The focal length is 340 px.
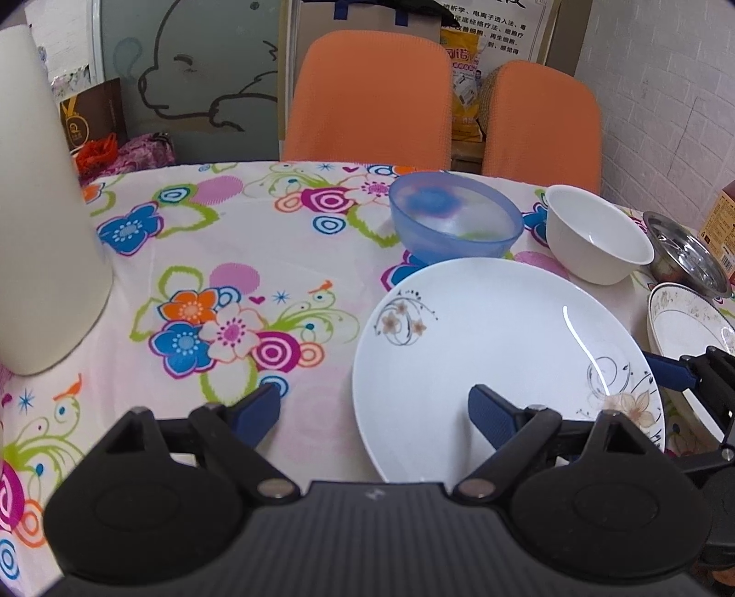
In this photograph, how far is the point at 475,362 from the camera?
0.186 metres

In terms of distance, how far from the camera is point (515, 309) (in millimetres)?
204

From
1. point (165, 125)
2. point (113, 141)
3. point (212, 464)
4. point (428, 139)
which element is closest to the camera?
point (212, 464)

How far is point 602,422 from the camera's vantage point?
3.06 inches

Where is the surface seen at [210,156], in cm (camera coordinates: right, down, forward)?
(-70.2, -61.8, 120.0)

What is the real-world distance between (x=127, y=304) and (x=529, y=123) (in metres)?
0.862

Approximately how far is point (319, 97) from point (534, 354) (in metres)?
0.688

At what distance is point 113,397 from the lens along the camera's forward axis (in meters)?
0.143

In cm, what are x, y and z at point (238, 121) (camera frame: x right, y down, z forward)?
(-55.0, -71.4, 111.1)

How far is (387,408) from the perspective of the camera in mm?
151

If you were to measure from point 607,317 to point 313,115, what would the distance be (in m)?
0.691

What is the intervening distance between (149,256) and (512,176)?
2.582 ft

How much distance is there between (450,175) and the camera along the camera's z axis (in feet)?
0.862

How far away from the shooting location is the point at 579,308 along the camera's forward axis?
0.196 m

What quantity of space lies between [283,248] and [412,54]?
2.046 feet

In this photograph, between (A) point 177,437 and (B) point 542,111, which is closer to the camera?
(A) point 177,437

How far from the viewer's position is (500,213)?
244 millimetres

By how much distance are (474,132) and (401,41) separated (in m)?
0.532

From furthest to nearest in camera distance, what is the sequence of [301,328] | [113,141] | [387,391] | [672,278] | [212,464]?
[113,141] → [672,278] → [301,328] → [387,391] → [212,464]

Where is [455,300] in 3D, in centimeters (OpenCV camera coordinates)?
(4.4, -0.3, 19.8)

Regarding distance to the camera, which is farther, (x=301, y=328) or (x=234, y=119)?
(x=234, y=119)

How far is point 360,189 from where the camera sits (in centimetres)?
31.1
